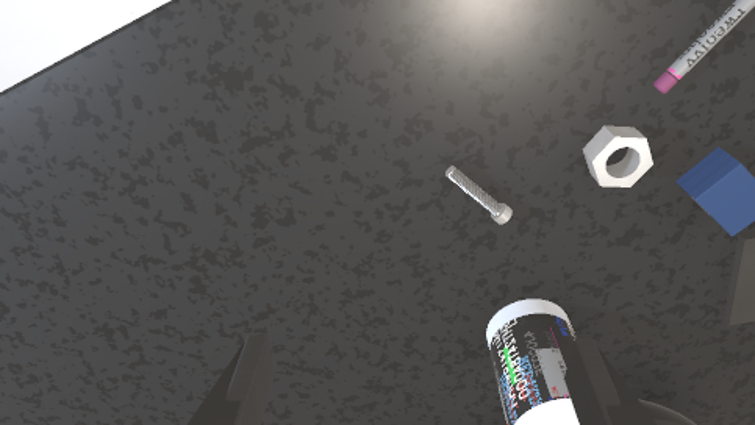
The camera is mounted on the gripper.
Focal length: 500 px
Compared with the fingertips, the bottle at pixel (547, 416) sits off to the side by 7.7 centimeters to the right.
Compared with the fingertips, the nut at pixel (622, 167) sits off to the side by 12.8 centimeters to the right.
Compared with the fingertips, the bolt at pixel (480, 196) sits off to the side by 4.2 centimeters to the right.
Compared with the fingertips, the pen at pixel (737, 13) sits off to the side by 16.8 centimeters to the right.
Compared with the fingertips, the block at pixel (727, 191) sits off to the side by 18.7 centimeters to the right.
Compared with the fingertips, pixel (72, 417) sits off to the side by 27.9 centimeters to the left.
